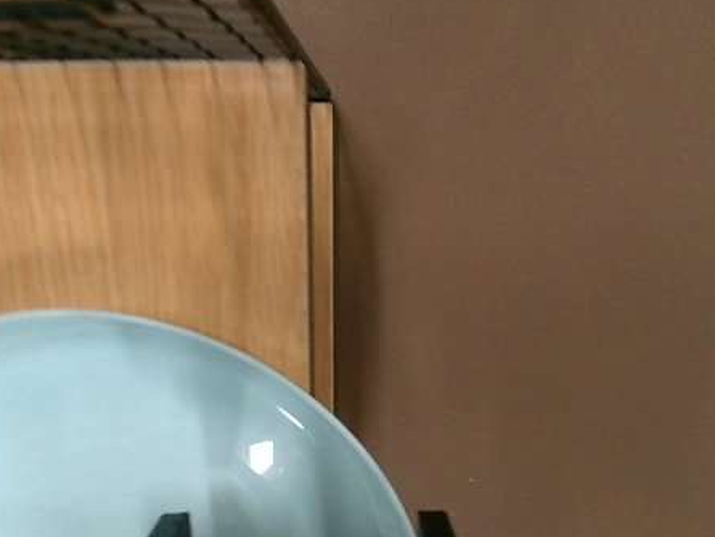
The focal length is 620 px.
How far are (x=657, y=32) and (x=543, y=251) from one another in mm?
116

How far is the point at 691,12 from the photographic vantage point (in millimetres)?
305

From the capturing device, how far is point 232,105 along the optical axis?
0.524 ft

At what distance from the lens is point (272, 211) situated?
0.542 ft

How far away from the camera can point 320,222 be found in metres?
0.308

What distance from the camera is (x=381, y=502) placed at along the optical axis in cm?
16.8

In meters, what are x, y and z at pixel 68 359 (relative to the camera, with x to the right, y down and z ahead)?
(-0.080, 0.025, 0.168)

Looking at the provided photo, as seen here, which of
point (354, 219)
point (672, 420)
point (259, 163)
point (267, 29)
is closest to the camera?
point (267, 29)

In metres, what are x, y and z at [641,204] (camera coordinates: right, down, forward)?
(0.146, -0.032, 0.324)

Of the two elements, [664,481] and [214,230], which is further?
[664,481]

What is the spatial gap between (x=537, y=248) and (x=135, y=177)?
8.87 inches

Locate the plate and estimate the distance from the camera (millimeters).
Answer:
(69, 455), 174 millimeters

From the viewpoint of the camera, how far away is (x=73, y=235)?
0.166m

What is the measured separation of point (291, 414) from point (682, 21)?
271 mm

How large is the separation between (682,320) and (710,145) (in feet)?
0.301

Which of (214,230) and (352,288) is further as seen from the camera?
(352,288)

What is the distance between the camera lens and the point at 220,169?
163 millimetres

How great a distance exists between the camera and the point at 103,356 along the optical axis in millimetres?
168
